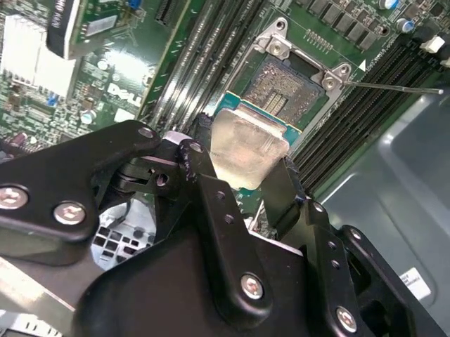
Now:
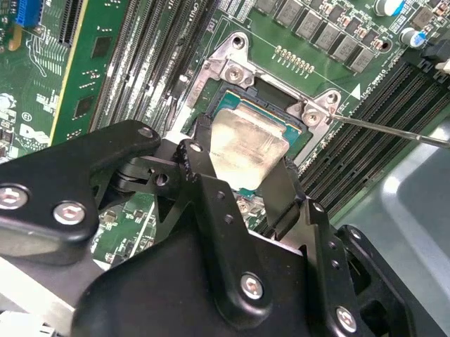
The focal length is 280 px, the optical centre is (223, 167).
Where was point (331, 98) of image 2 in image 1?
[344, 70]
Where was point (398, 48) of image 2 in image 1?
[394, 33]
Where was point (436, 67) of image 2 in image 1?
[420, 46]
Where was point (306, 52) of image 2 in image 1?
[328, 34]
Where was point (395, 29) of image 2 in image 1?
[392, 19]
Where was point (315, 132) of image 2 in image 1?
[331, 95]
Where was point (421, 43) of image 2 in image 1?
[410, 30]
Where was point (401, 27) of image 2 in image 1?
[396, 17]
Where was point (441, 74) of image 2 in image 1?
[423, 52]
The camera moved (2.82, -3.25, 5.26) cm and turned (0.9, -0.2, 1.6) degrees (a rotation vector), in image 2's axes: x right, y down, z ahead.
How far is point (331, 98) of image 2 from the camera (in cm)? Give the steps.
Match in image 1: (344, 70)
Lens distortion: small
With the camera's turn undone = (344, 70) rotated by (-0.9, 0.2, -1.6) degrees = (342, 71)
Parallax in y = 71 - 98 = -27 px
Pixels from centre = 71 - 167 = -96 px
Depth = (focal length * move down - pixels from centre * move ahead) / parallax = (280 * (-3.25) - (-96) * 5.26) / (-27) = (-910 - (-504.96)) / (-27) = -405.04 / (-27) = 15.0 cm
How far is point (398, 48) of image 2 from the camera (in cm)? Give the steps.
Match in image 1: (394, 33)
Lens distortion: small
With the camera's turn undone = (394, 33) rotated by (-0.9, 0.2, -1.6) degrees = (390, 33)
Parallax in y = 33 - 48 = -15 px
Pixels from centre = 33 - 167 = -134 px
Depth = (focal length * move down - pixels from centre * move ahead) / parallax = (280 * (-3.25) - (-134) * 5.26) / (-15) = (-910 - (-704.84)) / (-15) = -205.16 / (-15) = 13.7 cm
